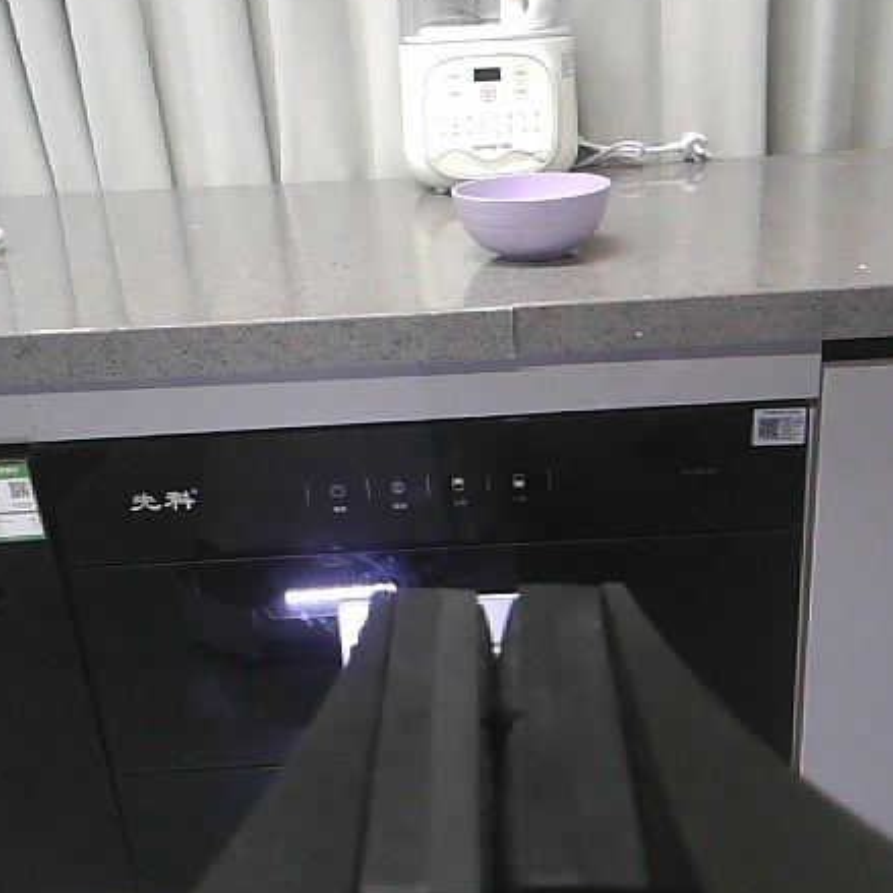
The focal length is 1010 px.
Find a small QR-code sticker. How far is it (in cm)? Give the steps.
Location: (778, 428)
Opposite edges: (753, 427), (806, 427)
Apparent span = 806 - 753 = 53 px
Real span ≈ 4.0 cm
Depth = focal length × real span / apparent span = 1010 × 4.0 / 53 = 76.2 cm
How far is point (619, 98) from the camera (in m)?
1.297
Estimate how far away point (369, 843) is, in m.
0.073
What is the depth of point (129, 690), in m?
0.853
